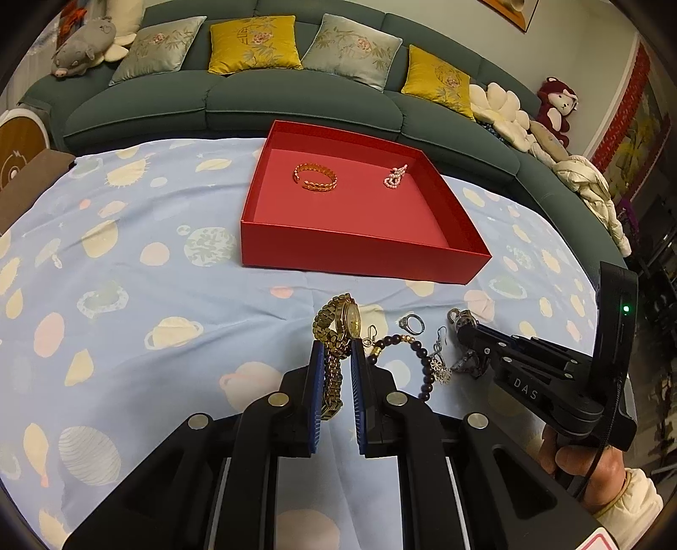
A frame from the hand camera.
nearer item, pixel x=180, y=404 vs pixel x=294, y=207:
pixel x=180, y=404
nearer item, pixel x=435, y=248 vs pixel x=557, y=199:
pixel x=435, y=248
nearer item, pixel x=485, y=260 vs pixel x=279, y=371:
pixel x=279, y=371
